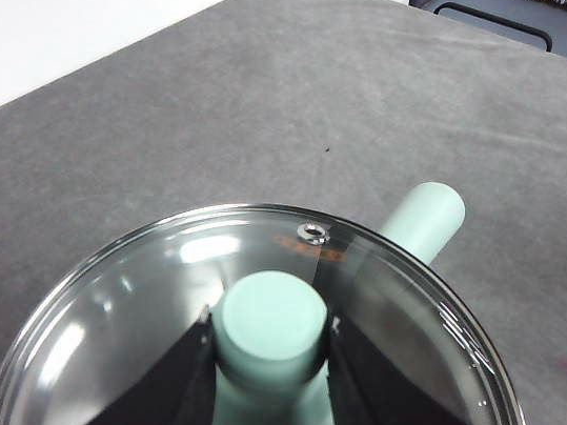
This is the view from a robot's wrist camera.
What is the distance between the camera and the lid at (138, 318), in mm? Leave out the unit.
177

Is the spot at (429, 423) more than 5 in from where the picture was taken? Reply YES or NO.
NO.

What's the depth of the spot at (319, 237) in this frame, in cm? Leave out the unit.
20.4

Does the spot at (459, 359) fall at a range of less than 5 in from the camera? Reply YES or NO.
NO.

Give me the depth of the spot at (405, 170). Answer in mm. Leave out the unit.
452

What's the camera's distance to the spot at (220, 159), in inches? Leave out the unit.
17.3

